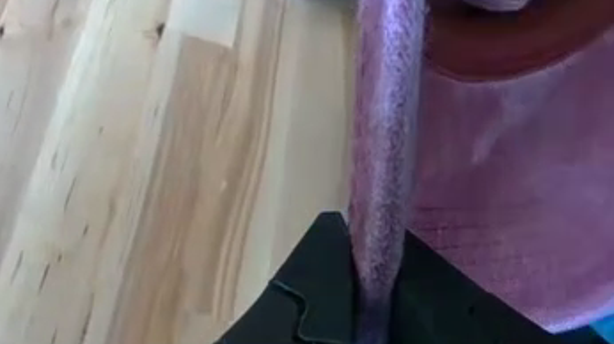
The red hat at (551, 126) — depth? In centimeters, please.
About 17.0 cm
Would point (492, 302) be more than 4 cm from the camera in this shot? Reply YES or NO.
YES
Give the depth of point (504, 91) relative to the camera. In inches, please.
About 6.6 in
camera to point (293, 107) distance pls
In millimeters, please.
About 376 mm
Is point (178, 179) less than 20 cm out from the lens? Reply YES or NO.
NO
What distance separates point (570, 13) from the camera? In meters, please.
About 0.170 m
